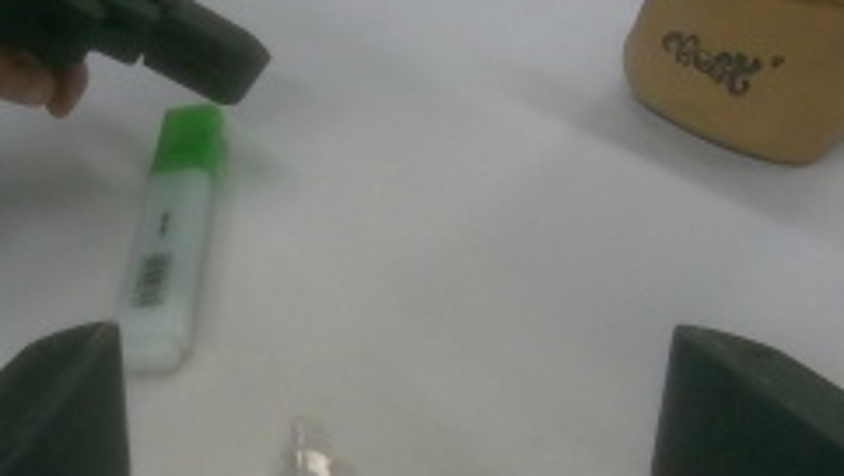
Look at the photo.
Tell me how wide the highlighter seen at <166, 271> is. 23 millimeters.
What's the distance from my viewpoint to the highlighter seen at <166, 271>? 249 millimeters.
